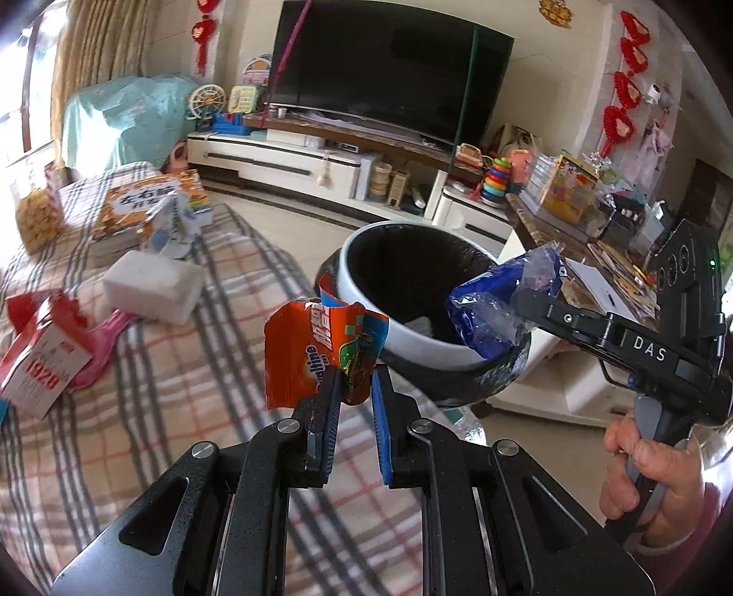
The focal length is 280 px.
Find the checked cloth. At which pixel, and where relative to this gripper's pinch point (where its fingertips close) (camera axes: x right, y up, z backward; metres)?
(192,412), offset (-0.105, -0.038, -0.024)

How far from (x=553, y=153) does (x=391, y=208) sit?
3.376 feet

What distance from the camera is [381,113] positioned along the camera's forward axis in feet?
3.93

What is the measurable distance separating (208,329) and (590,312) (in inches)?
9.93

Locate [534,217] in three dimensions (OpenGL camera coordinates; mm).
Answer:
(589, 270, -748)

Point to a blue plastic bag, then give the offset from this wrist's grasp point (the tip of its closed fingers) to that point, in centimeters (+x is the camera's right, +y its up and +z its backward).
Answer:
(485,311), offset (8.2, 2.9, -3.1)

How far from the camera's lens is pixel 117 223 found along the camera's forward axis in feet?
0.79

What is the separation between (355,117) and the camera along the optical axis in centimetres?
125.4

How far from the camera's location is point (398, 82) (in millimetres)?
1059

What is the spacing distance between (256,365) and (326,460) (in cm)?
13.3

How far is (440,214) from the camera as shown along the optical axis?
1.25m

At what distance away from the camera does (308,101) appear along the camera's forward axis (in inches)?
49.43

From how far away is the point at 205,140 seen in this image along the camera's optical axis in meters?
1.34

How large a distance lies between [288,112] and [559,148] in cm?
155.4

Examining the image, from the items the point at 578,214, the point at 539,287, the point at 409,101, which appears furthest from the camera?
the point at 409,101

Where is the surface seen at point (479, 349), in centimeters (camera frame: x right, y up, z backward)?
(8.4, -3.1, -17.2)

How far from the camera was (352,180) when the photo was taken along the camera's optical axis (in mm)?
1285

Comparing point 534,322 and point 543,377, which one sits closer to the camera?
point 534,322

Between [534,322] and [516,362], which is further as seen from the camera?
[516,362]
